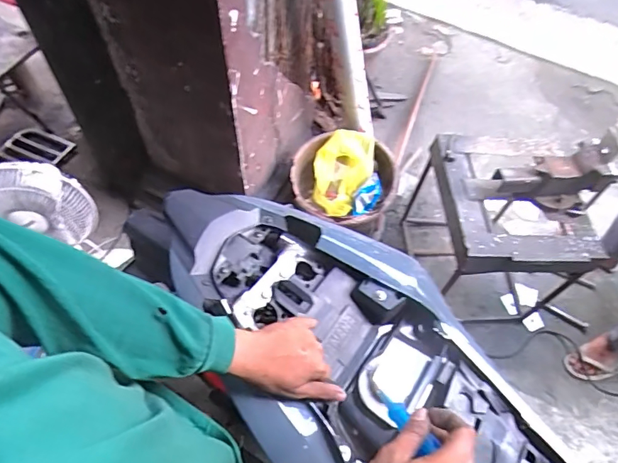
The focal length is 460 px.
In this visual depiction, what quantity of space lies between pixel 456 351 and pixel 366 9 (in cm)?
163.2

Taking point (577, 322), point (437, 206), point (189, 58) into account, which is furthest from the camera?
point (437, 206)

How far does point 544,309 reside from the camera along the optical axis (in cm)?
159.9

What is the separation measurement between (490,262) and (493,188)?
0.22 metres

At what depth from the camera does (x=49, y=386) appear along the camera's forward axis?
310 mm

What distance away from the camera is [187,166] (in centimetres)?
154.4

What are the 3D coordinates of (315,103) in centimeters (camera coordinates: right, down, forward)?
(2.6, -50.3, 181.8)

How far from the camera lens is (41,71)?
199.3 cm

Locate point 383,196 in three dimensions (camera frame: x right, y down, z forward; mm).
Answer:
(250, -116, 1531)

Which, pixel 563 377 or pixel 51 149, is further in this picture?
pixel 51 149

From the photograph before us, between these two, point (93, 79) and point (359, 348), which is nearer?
point (359, 348)

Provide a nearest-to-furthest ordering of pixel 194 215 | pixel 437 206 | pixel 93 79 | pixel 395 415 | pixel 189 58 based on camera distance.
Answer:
pixel 395 415
pixel 194 215
pixel 189 58
pixel 93 79
pixel 437 206

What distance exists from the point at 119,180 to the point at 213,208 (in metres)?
1.19

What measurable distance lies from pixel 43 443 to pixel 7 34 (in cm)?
177.1

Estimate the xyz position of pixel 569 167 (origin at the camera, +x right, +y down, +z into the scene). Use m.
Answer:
(0.699, -0.172, 1.205)

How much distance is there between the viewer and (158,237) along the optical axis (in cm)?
84.5

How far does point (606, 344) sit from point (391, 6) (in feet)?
6.74

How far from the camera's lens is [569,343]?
5.123ft

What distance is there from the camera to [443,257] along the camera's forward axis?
1727 millimetres

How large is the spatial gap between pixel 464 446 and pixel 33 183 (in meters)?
1.08

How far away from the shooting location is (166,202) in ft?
2.30

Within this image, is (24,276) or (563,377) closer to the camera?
(24,276)

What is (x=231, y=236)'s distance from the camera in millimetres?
705
